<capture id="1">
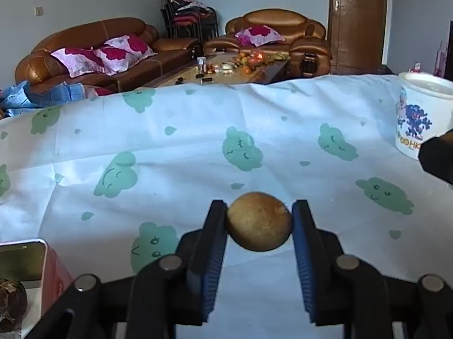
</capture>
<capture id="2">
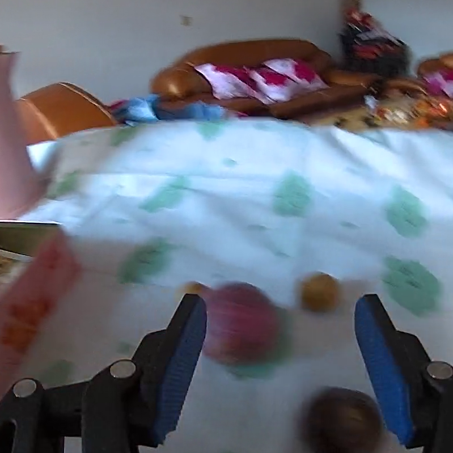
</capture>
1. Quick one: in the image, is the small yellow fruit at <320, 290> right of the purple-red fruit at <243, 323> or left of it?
Right
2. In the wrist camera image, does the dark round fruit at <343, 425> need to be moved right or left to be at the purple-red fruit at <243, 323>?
Left
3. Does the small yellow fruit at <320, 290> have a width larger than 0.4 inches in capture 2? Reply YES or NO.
YES
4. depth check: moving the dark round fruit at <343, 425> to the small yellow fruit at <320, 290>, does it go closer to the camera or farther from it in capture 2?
Farther
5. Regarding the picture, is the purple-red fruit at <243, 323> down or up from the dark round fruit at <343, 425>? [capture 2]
Up
